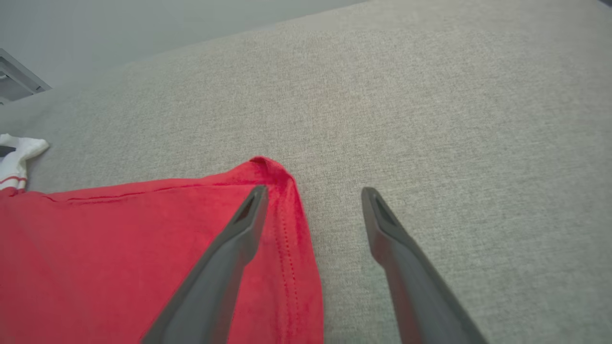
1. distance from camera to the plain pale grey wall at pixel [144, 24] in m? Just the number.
0.483
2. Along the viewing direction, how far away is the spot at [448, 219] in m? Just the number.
0.128
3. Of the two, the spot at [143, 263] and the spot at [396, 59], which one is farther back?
spot at [396, 59]
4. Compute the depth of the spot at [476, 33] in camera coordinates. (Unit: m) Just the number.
0.207
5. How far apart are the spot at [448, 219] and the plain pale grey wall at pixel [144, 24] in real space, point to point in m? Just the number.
0.646
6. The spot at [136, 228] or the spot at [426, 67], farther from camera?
spot at [426, 67]
